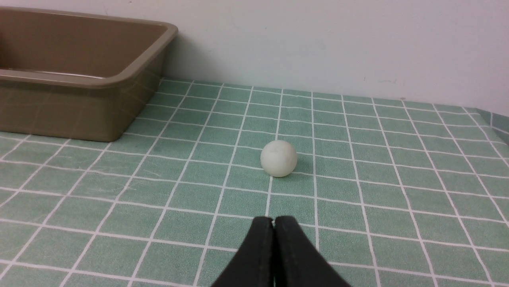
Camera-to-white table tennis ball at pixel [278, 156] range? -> 15 inches
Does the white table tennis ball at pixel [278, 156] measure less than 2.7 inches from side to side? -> Yes
